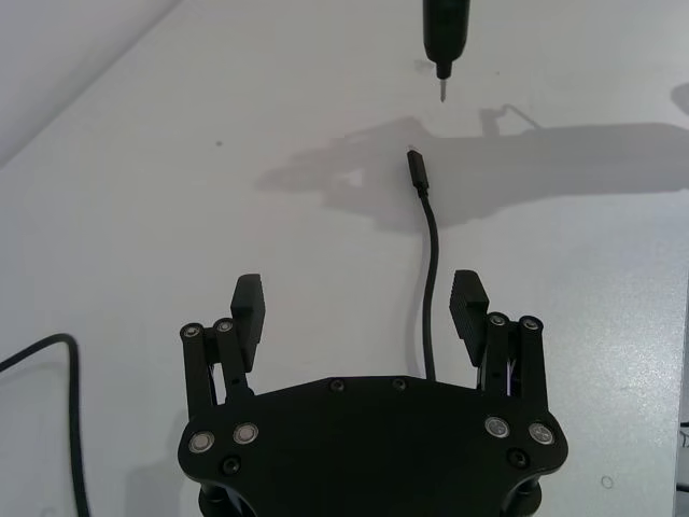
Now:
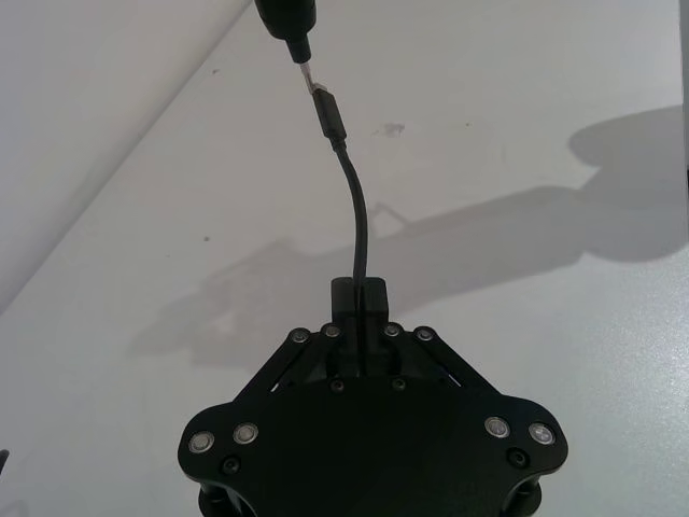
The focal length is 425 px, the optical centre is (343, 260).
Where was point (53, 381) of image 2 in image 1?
[46, 262]
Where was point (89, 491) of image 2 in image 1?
[88, 367]
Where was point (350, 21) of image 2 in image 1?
out of view
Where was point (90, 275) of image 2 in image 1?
[91, 163]
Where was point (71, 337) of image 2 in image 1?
[68, 221]
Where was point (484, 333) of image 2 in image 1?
[504, 264]
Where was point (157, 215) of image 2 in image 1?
[169, 114]
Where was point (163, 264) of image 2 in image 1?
[174, 162]
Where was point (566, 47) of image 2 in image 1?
[609, 17]
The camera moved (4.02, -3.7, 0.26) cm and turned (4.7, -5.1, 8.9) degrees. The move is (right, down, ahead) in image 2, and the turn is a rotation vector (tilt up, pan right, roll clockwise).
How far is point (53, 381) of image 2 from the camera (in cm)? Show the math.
Match in image 1: (46, 262)
Lens distortion: small
Corrected for the turn = (46, 262) rotated by (-4.7, 5.1, -8.9) degrees = (103, 337)
Shift in x = 103 - 53 = 50 px
Pixels from centre = 103 - 343 = -240 px
Depth = (focal length * move right - pixels from centre * move ahead) / shift = (425 * 4.02 - (-240) * 0.26) / 50 = (1708.5 - (-62.4)) / 50 = 1770.9 / 50 = 35.4 cm
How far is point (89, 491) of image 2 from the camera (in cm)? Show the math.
Match in image 1: (88, 367)
Lens distortion: small
Corrected for the turn = (88, 367) rotated by (-4.7, 5.1, -8.9) degrees = (152, 434)
Shift in x = 152 - 89 = 63 px
Pixels from centre = 152 - 343 = -191 px
Depth = (focal length * move right - pixels from centre * move ahead) / shift = (425 * 4.02 - (-191) * 0.26) / 63 = (1708.5 - (-49.66)) / 63 = 1758.16 / 63 = 27.9 cm
